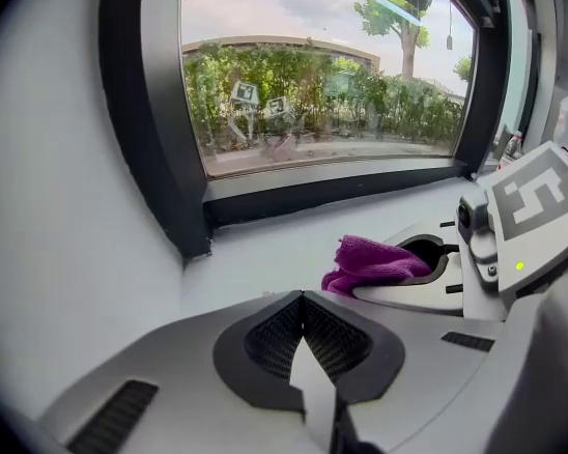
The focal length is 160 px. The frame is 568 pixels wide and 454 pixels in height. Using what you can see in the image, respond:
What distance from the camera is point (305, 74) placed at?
8.09 inches

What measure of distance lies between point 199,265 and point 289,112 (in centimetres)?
29.5

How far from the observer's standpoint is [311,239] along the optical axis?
22.5 cm

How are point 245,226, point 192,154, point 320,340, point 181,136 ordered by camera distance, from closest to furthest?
point 320,340 → point 181,136 → point 192,154 → point 245,226

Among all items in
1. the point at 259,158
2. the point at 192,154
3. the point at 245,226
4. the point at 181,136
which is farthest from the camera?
the point at 259,158

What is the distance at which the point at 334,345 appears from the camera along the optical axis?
7.3cm

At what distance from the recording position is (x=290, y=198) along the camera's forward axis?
248mm

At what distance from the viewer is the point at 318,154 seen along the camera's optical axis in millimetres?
307

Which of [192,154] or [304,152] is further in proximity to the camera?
[304,152]

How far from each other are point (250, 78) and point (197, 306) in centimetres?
34.3

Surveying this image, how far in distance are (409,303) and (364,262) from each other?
0.165 feet

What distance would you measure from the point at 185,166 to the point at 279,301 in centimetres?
18.0

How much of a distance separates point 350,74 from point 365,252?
340 millimetres

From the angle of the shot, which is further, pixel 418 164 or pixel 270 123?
pixel 418 164

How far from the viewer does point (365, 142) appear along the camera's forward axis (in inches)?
12.24

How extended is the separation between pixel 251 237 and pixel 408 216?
0.292m

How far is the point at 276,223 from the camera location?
0.252 metres

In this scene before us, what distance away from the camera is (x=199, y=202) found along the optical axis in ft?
0.657

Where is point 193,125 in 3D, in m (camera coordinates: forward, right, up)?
(0.193, -0.140, 0.149)

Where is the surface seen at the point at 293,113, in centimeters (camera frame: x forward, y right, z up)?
(24.9, 1.5, 21.1)

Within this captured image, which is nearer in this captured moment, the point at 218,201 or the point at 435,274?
the point at 435,274

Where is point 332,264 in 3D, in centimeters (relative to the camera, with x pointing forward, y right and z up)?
(19.5, 6.2, -5.0)

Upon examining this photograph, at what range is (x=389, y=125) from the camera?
29.3 cm
